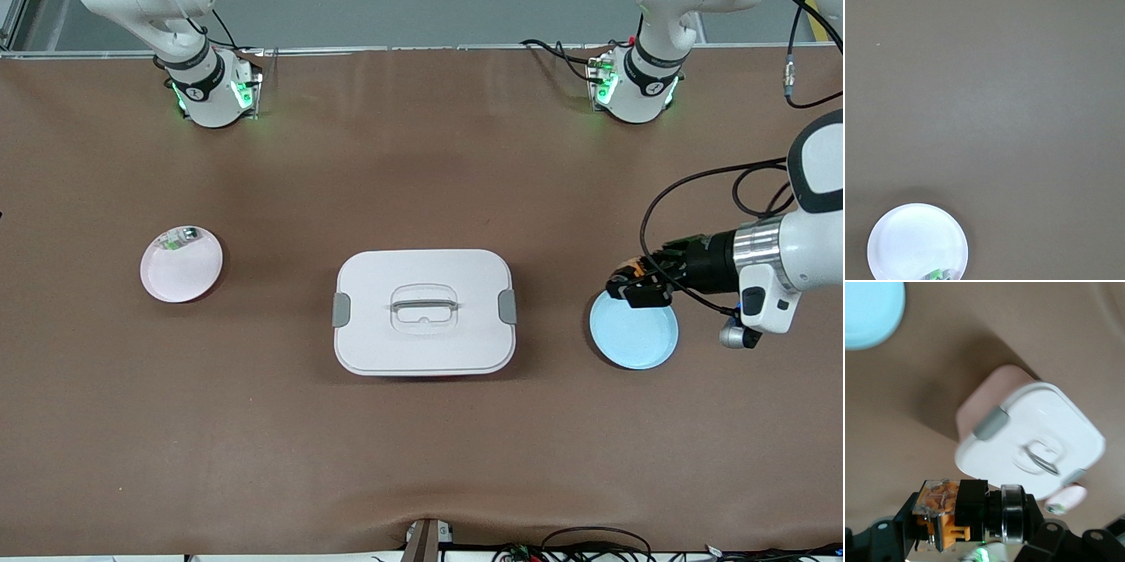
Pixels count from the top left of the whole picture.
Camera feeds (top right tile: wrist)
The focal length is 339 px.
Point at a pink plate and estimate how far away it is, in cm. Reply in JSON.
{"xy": [916, 247], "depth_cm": 63.0}
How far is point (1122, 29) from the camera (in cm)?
59.3
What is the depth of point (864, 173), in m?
0.622
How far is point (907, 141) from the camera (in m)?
0.616
